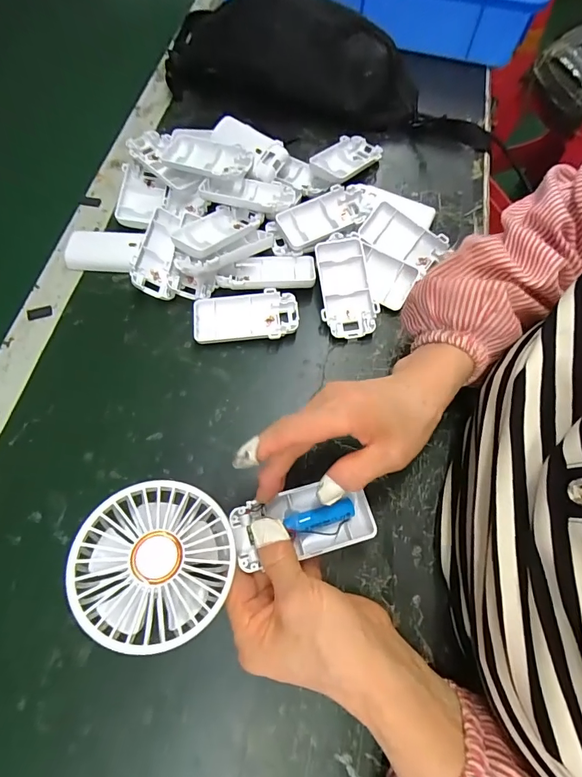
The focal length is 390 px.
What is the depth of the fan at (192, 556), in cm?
24.2
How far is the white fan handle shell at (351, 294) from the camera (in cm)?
37.0
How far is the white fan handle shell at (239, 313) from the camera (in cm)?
36.6
